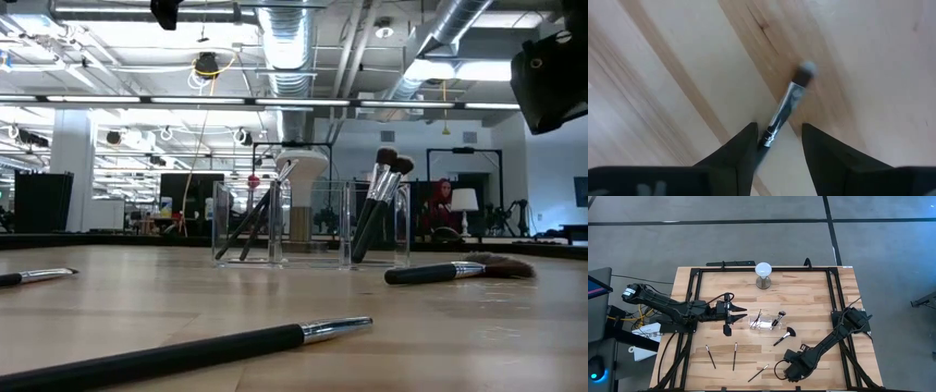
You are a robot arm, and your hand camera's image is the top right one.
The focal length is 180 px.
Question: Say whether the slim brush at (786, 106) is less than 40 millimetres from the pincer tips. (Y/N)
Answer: Y.

